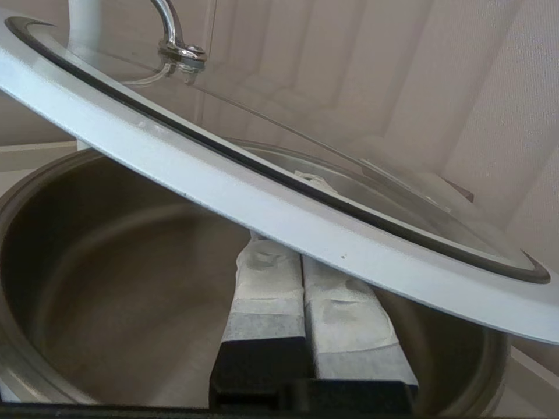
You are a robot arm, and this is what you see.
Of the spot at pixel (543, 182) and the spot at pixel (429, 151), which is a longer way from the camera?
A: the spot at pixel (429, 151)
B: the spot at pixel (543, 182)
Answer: A
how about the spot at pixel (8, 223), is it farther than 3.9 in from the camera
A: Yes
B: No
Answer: A
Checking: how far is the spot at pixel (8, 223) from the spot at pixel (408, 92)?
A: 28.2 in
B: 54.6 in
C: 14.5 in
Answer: C
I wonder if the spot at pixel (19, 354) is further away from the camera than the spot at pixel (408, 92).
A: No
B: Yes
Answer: A
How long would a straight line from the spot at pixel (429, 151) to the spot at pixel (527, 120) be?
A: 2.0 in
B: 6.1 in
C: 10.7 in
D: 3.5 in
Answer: D
